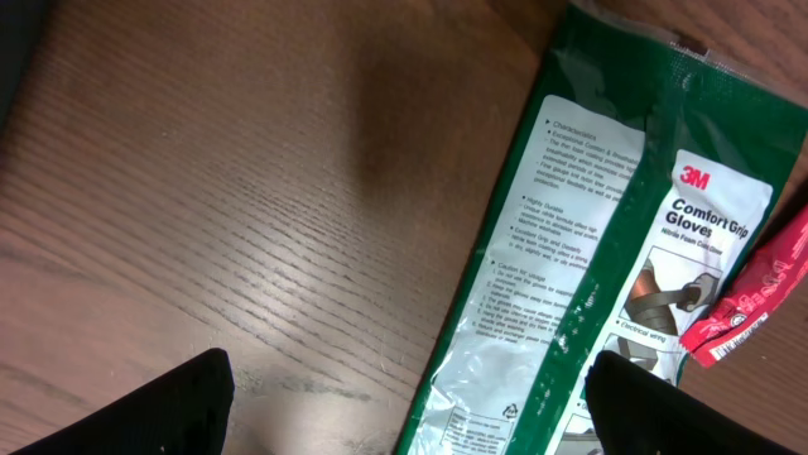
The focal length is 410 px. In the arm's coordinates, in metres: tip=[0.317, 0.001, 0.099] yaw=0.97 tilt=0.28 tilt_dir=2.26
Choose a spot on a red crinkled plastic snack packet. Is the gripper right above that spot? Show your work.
Red crinkled plastic snack packet: at (770, 277)
Where the gripper would land: (387, 255)
Gap right in the image ~ 0.190 m
Gap up in the image ~ -0.009 m
Image right, in the arm's axes = (cos(yaw), sin(yaw)) = (cos(0.97), sin(0.97)) = (0.565, 0.825)
Image up, in the arm's axes = (-sin(yaw), cos(yaw)) = (-0.825, 0.565)
Move = gap right * image right + gap up * image up = 0.190 * (0.565, 0.825) + (-0.009) * (-0.825, 0.565) = (0.115, 0.152) m
Goal = tip + move = (0.317, 0.001) + (0.115, 0.152) = (0.432, 0.153) m
Distance to move = sqrt(0.115**2 + 0.152**2) = 0.191 m
Lined up (within 0.02 m)? 0.191 >= 0.02, so no
